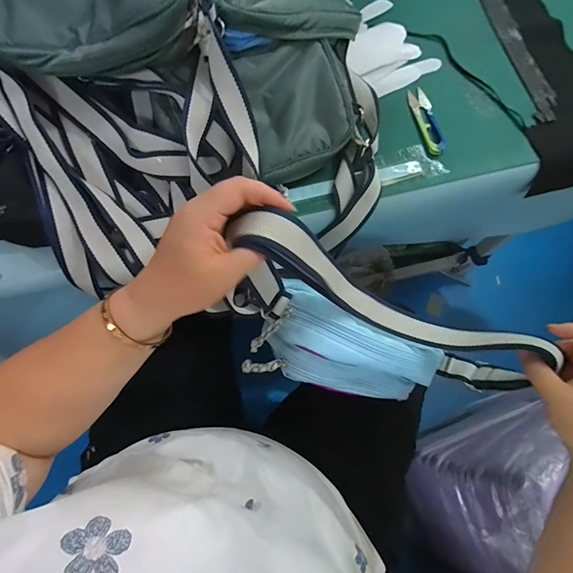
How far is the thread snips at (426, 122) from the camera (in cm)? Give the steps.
Opposite edges: (410, 90), (435, 157)
Real span ≈ 9.9 cm
Apparent span = sqrt((435 - 410)^2 + (157 - 90)^2) = 72 px
Focal length ≈ 350 px
Distance = focal length * real span / apparent span = 350 * 9.9 / 72 = 48.1 cm
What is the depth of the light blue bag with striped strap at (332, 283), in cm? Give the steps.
Opposite edges: (241, 215), (558, 371)
Real span ≈ 37.1 cm
Apparent span = sqrt((558 - 241)^2 + (371 - 215)^2) = 353 px
Distance = focal length * real span / apparent span = 350 * 37.1 / 353 = 36.8 cm
